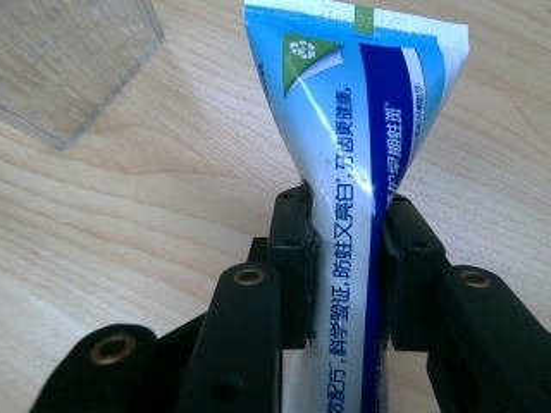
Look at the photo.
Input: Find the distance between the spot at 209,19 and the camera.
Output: ~19.6 cm
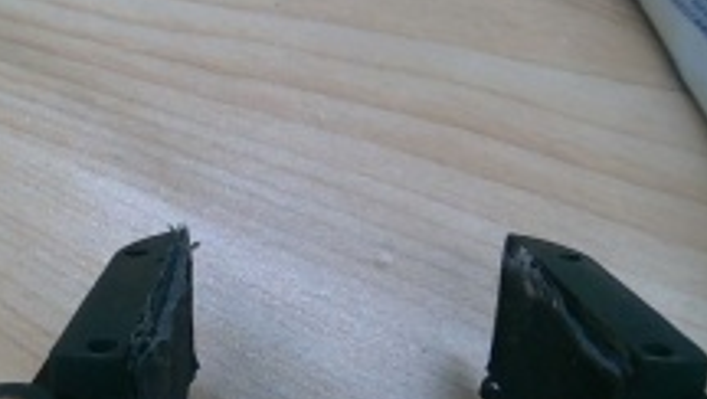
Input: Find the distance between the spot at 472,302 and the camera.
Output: ~12.3 cm
